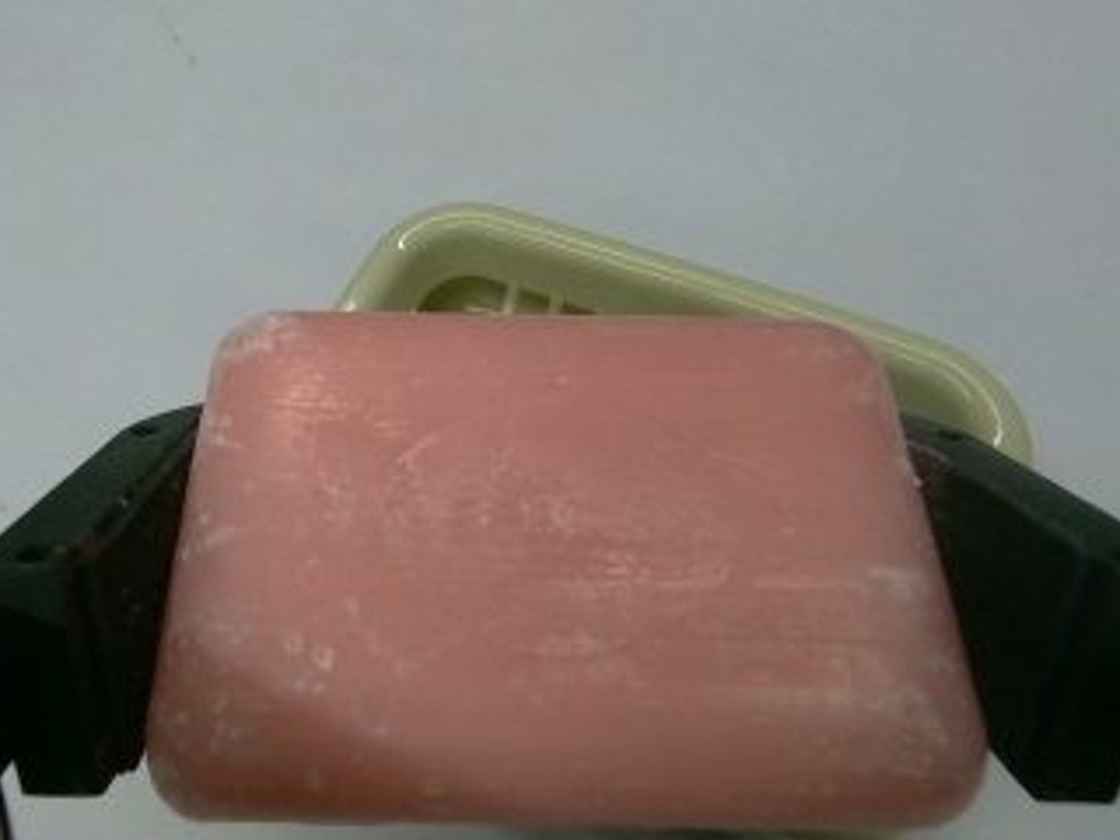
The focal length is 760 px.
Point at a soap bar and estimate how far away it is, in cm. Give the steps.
Location: (558, 596)
Opposite edges: (175, 565), (938, 575)
Span in pixels = sqrt((938 - 175)**2 + (575 - 565)**2) = 763 px
True span ~ 7.0 cm
Depth = focal length * true span / span in pixels = 760 * 7.0 / 763 = 7.0 cm
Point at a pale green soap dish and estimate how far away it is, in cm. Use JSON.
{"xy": [474, 257], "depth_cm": 15.9}
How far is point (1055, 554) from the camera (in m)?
0.066
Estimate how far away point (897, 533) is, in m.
0.070
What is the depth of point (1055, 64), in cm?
19.7
